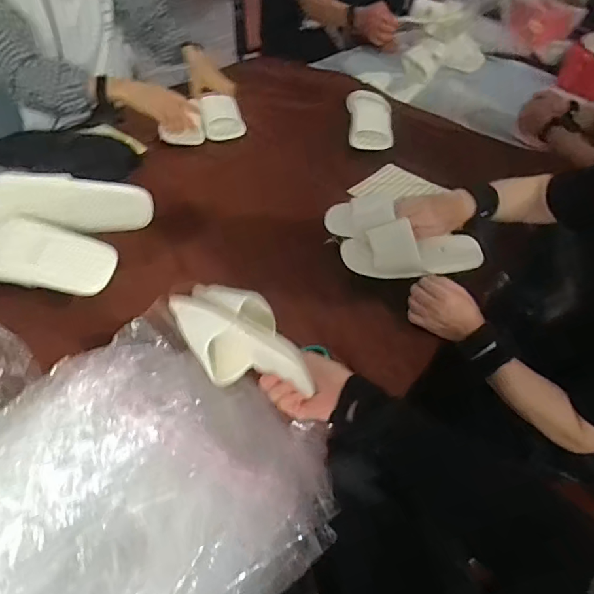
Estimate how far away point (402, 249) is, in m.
0.737
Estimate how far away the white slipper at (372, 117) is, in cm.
116.3
